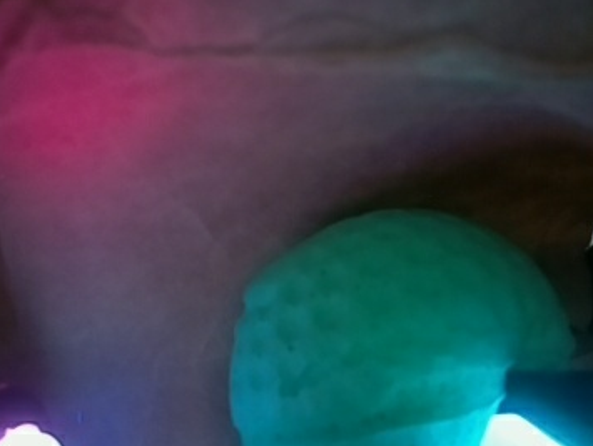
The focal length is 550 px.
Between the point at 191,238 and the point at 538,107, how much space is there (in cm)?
6.3

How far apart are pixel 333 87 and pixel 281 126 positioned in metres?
0.011

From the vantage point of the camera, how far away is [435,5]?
92 mm

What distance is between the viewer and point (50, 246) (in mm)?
89

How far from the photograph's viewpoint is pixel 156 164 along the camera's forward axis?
0.091m

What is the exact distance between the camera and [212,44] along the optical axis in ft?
0.299

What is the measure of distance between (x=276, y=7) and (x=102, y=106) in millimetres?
33

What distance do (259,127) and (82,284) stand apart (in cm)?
4.0

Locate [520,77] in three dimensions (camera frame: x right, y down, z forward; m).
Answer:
(0.038, -0.025, 0.095)

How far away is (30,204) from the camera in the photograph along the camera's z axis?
0.088 meters

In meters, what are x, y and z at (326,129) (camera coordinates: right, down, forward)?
(0.005, -0.016, 0.094)

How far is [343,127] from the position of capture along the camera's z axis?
0.309 feet

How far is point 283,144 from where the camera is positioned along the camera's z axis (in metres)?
0.094

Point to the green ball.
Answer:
(390, 386)

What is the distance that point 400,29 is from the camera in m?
0.092
